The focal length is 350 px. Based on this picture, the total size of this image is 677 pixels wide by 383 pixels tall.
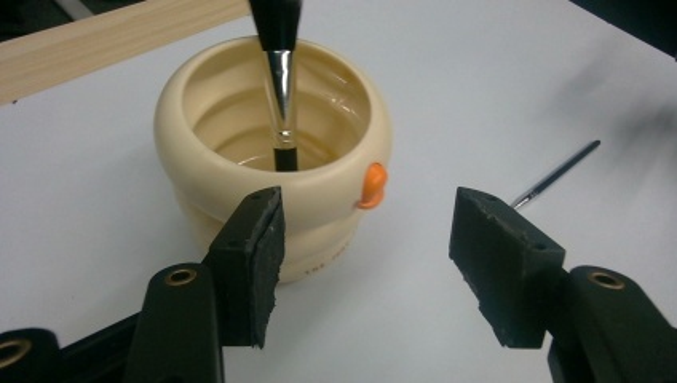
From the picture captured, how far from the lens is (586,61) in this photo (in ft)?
1.320

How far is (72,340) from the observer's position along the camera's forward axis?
0.560 ft

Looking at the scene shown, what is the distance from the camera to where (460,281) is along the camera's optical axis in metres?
0.226

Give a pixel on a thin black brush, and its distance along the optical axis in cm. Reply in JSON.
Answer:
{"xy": [554, 173], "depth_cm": 29.2}

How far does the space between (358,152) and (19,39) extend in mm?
339

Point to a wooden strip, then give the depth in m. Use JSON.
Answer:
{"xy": [96, 40], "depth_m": 0.308}

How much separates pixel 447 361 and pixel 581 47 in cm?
42.2

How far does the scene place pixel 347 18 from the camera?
36.1cm

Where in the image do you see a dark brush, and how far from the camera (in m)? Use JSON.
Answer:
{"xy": [281, 78], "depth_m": 0.158}

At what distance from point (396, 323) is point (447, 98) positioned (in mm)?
214

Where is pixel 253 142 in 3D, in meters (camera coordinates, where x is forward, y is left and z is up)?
(0.217, 0.054, 0.031)

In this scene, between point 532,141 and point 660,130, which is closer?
point 532,141

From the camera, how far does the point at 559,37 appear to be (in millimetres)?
420

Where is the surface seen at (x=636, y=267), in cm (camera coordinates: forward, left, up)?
(25.9, -22.5, -5.7)

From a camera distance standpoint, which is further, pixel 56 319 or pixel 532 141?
pixel 532 141

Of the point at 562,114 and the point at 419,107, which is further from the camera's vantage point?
the point at 562,114

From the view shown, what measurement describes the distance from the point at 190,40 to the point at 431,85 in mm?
221

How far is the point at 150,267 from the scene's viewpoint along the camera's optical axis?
0.640ft

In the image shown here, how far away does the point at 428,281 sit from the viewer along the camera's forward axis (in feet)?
0.729

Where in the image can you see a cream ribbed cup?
(267, 160)

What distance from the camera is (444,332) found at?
0.678 feet
